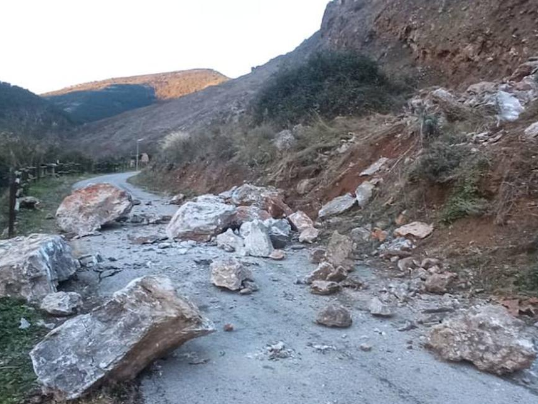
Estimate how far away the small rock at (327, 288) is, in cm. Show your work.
Opposite edges: (310, 285), (341, 288)
Actual size ≈ 35.8 cm
Size in the image = √((341 − 310)² + (288 − 285)²) = 31 px
Focal length ≈ 480 px
Distance = focal length × actual size ÷ size in the image = 480 × 35.8 ÷ 31 = 554.3 cm
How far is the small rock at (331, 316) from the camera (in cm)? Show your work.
Opposite edges: (315, 318), (352, 320)
Actual size ≈ 34.6 cm
Size in the image = √((352 − 315)² + (320 − 318)²) = 37 px
Distance = focal length × actual size ÷ size in the image = 480 × 34.6 ÷ 37 = 448.9 cm
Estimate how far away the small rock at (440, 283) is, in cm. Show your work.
Opposite edges: (423, 283), (452, 283)
Actual size ≈ 31.7 cm
Size in the image = 452 − 423 = 29 px
Distance = focal length × actual size ÷ size in the image = 480 × 31.7 ÷ 29 = 524.7 cm
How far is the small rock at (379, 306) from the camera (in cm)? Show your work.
Opposite edges: (368, 309), (391, 309)
Actual size ≈ 23.3 cm
Size in the image = 391 − 368 = 23 px
Distance = focal length × actual size ÷ size in the image = 480 × 23.3 ÷ 23 = 486.3 cm
